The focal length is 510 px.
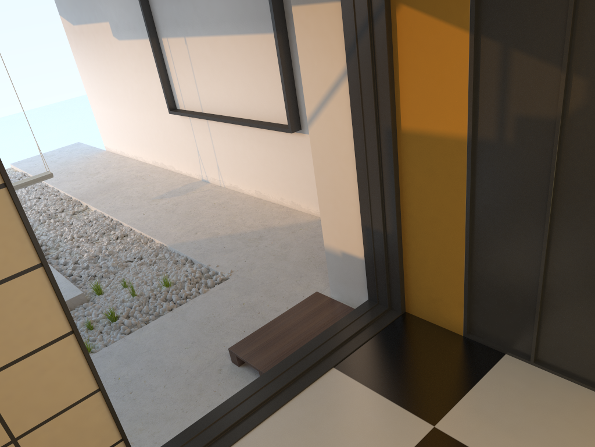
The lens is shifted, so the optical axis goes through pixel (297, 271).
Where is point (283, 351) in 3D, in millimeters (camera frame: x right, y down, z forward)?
(-77, 429, 2786)

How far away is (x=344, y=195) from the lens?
282 centimetres

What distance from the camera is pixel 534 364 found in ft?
7.77

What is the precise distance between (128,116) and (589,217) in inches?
228

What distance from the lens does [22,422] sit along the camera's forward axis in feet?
5.51

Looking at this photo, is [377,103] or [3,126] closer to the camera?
[377,103]

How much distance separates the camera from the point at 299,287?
11.5ft

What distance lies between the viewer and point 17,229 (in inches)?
59.0

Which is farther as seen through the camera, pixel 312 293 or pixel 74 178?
pixel 74 178

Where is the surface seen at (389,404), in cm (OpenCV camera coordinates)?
(41, 59, 230)

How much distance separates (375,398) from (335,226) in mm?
1076

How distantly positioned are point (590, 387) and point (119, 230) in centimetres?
417

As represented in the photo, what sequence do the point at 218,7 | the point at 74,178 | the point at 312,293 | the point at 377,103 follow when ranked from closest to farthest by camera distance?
1. the point at 377,103
2. the point at 312,293
3. the point at 218,7
4. the point at 74,178

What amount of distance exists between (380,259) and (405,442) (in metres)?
1.01

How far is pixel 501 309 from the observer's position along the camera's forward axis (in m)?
2.40

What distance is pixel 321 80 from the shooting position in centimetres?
257

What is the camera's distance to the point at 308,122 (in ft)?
9.13

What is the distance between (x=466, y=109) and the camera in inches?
80.9

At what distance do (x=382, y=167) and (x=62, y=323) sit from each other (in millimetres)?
1577

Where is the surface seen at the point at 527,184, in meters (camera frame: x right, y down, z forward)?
(0.91, -0.35, 2.03)

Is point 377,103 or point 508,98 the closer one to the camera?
point 508,98

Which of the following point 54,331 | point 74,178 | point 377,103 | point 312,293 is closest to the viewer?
point 54,331

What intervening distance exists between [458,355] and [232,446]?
45.7 inches
